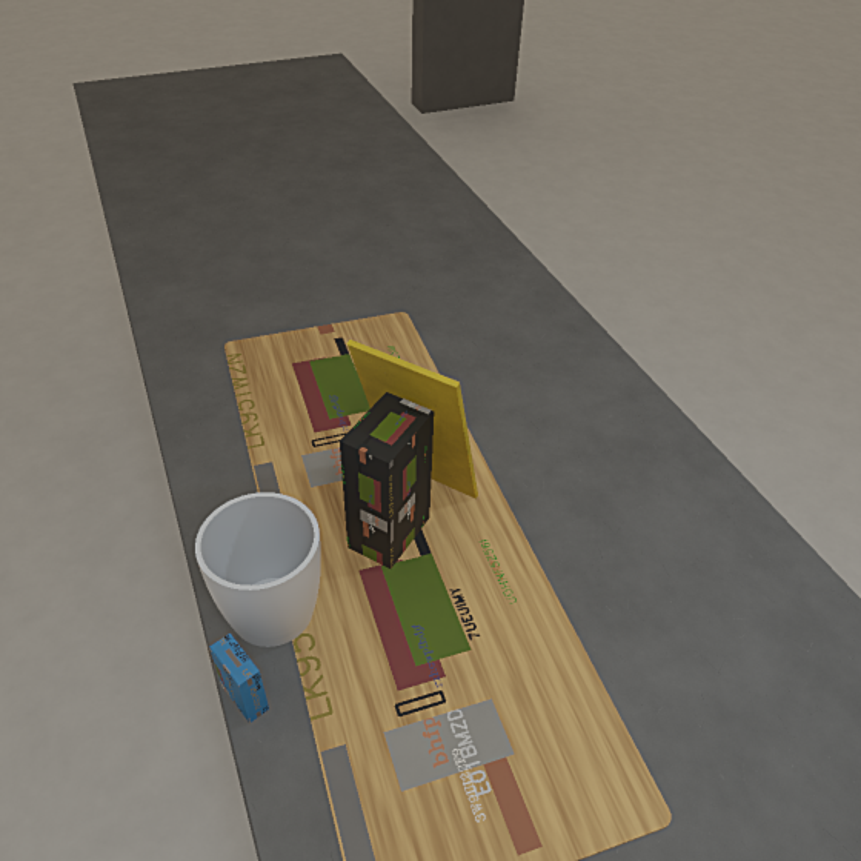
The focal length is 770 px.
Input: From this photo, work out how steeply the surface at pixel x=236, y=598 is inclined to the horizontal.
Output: Approx. 88°.
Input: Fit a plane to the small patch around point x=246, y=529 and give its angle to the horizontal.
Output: Approx. 85°.
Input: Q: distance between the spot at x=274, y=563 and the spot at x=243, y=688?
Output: Approx. 14.4 cm.
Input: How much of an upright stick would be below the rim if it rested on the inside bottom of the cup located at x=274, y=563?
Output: Approx. 10.3 cm.
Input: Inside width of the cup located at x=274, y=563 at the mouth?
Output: Approx. 9.1 cm.
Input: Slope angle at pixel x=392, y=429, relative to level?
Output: Approx. 0°.
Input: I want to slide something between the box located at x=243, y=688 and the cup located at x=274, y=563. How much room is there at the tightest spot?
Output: Approx. 1.5 cm.
